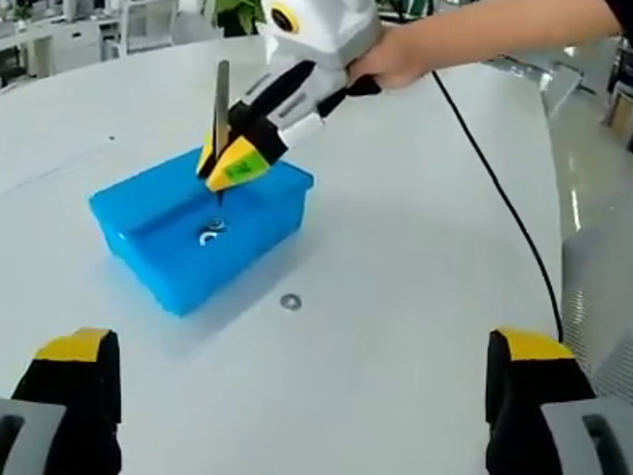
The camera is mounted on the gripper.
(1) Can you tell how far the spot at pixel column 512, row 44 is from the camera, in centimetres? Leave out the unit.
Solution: 21.3
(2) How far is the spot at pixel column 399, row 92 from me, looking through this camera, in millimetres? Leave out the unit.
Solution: 743
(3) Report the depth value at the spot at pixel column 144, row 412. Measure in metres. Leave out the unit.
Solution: 0.172
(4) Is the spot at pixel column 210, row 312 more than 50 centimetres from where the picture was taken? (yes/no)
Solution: no
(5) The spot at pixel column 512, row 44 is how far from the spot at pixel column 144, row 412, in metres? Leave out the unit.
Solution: 0.377
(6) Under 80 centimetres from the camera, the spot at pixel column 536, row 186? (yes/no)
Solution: yes
